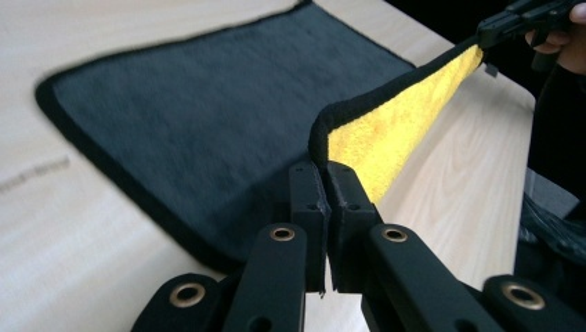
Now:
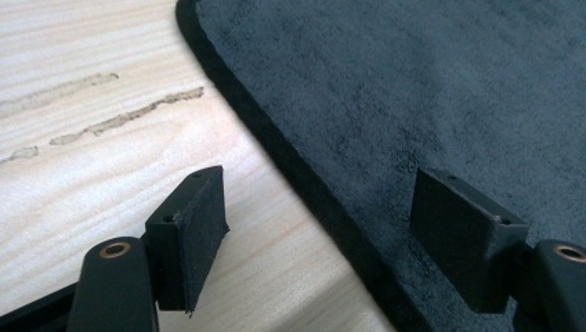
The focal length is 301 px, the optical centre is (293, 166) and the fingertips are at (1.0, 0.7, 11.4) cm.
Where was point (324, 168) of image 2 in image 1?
[169, 199]
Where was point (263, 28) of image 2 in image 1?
[115, 102]
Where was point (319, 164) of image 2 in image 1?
[167, 198]
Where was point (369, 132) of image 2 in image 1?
[201, 168]
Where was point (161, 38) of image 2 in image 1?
[22, 118]
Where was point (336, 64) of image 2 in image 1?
[175, 123]
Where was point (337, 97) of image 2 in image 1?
[176, 146]
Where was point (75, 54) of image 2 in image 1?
out of view
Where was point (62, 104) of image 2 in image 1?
out of view
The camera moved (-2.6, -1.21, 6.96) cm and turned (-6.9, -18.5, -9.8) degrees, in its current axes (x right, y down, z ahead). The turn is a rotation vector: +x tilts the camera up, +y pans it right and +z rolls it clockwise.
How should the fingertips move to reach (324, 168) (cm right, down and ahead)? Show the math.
In image 1: (169, 199)
Lens distortion: small
Corrected for the turn = (169, 199) rotated by (6.9, 18.5, 9.8) degrees = (272, 149)
Disparity in x = 272 - 324 = -52 px
Pixels from centre = 272 - 293 = -21 px
Depth = (focal length · move right - pixels from centre · move ahead) / disparity = (301 · (-2.6) - (-21) · 6.96) / (-52) = (-782.6 - (-146.16)) / (-52) = -636.44 / (-52) = 12.2 cm
Right of the camera = (x - centre x) · depth / focal length = (324 - 293) · 12.2 / 301 = 1.3 cm
Down from the camera = (y - centre y) · depth / focal length = (168 - 166) · 12.2 / 301 = 0.1 cm
From the fingertips = (right, down, depth) - fingertips = (1.3, 0.1, 12.2) - (1.0, 0.7, 11.4) = (0.3, -0.6, 0.8) cm
Between the fingers? maybe
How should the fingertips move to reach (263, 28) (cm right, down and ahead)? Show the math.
In image 1: (115, 102)
Lens distortion: small
Corrected for the turn = (115, 102) rotated by (6.9, 18.5, 9.8) degrees = (239, 53)
Disparity in y = 53 - 28 = 25 px
Pixels from centre = 53 - 166 = -113 px
Depth = (focal length · move down - pixels from centre · move ahead) / disparity = (301 · (-1.21) - (-113) · 6.96) / 25 = (-364.21 - (-786.48)) / 25 = 422.27 / 25 = 16.9 cm
Right of the camera = (x - centre x) · depth / focal length = (263 - 293) · 16.9 / 301 = -1.7 cm
Down from the camera = (y - centre y) · depth / focal length = (28 - 166) · 16.9 / 301 = -7.7 cm
From the fingertips = (right, down, depth) - fingertips = (-1.7, -7.7, 16.9) - (1.0, 0.7, 11.4) = (-2.7, -8.4, 5.5) cm
Between the fingers? no
